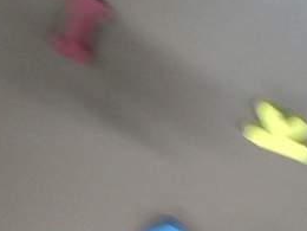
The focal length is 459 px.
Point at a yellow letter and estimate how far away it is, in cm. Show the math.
Pixel: (282, 134)
Opposite edges: (276, 153), (293, 116)
Size in pixels = sqrt((293 - 276)^2 + (153 - 116)^2) = 41 px
Actual size ≈ 2.1 cm
Depth = focal length * actual size / size in pixels = 459 * 2.1 / 41 = 23.5 cm
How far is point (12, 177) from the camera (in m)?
0.256
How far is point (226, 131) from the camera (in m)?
0.234
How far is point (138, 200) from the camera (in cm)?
25.7
